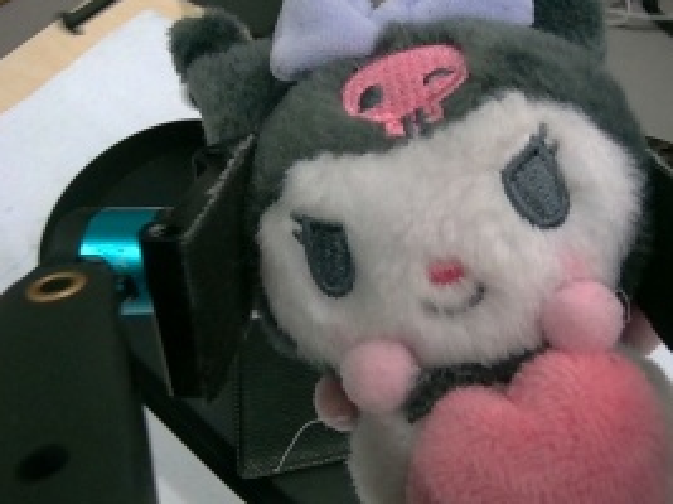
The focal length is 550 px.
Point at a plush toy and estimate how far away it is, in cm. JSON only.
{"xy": [447, 195], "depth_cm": 8.0}
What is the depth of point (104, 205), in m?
0.36
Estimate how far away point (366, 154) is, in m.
0.09
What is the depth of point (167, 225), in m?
0.08
